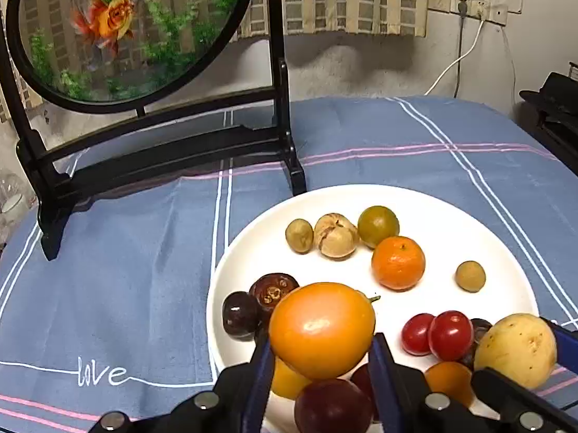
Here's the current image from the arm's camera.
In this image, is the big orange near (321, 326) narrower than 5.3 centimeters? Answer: Yes.
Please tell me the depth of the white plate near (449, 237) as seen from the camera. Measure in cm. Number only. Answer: 28.5
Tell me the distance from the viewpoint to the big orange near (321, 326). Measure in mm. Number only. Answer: 101
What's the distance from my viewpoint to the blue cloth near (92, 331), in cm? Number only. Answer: 22.9
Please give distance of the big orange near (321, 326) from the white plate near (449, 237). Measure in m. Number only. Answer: 0.225
